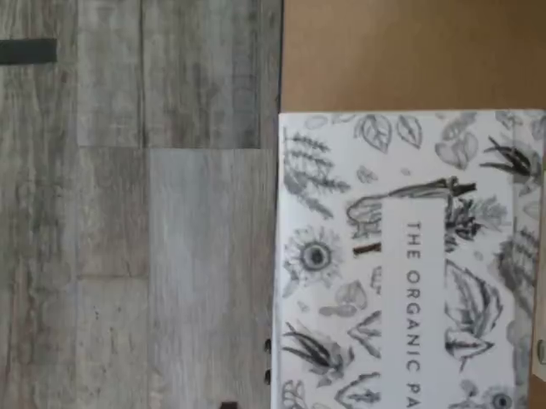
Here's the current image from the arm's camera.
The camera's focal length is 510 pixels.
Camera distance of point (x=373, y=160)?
122 millimetres.
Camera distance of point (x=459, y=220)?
120 millimetres.
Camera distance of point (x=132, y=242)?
383 millimetres.
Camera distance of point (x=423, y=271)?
120 millimetres.
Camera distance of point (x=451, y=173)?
121 millimetres.
